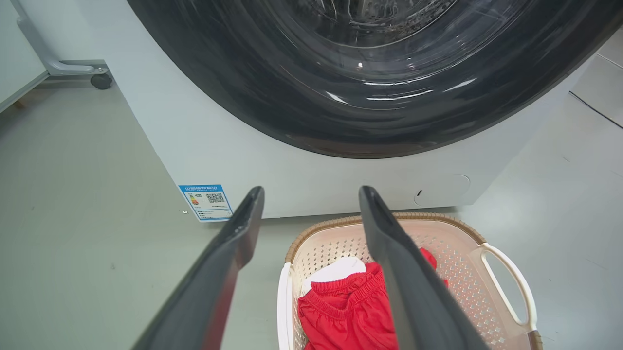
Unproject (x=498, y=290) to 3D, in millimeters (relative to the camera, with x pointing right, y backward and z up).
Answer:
(253, -311, -142)

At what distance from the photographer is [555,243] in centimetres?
54.2

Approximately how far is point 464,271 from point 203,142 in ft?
1.471

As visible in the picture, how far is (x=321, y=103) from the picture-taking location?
11.63 inches

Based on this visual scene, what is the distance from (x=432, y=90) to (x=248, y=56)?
23.3 cm

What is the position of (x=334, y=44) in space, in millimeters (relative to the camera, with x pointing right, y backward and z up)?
(26, -280, 172)

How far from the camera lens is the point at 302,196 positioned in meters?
0.459

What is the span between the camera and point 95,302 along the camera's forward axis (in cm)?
37.5

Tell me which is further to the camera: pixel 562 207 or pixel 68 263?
pixel 562 207

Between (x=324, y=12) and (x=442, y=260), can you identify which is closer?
(x=324, y=12)

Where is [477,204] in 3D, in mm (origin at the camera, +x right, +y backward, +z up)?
(426, -601, -46)

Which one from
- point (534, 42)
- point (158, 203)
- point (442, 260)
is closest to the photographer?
point (534, 42)

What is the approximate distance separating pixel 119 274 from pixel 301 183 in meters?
0.365

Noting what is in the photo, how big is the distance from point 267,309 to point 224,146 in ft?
0.923

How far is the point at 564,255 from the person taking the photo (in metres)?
0.526

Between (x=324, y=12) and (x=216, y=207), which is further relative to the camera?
(x=216, y=207)

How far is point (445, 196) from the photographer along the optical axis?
508 millimetres

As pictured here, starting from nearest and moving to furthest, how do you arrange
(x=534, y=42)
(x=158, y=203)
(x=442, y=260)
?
(x=534, y=42)
(x=442, y=260)
(x=158, y=203)

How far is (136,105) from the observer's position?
11.05 inches

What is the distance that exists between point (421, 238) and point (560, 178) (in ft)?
1.847

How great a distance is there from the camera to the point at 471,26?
27.9cm

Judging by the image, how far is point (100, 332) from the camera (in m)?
0.349

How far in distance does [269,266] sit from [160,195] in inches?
11.99
